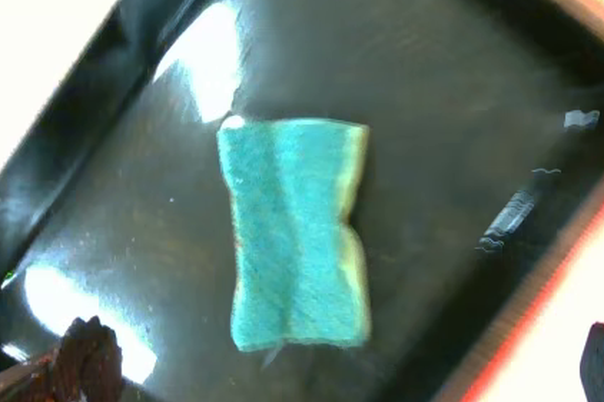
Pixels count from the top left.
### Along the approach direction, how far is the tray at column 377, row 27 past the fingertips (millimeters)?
Estimated 138 millimeters.

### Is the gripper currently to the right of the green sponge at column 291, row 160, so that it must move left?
Yep

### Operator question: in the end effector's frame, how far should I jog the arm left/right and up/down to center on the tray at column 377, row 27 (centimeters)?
Shift 1.1 centimeters right and 4.6 centimeters up.

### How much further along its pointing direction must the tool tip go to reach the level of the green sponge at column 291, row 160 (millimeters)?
Estimated 109 millimeters.

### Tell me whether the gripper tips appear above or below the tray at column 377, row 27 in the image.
In the image, the gripper tips are below the tray at column 377, row 27.

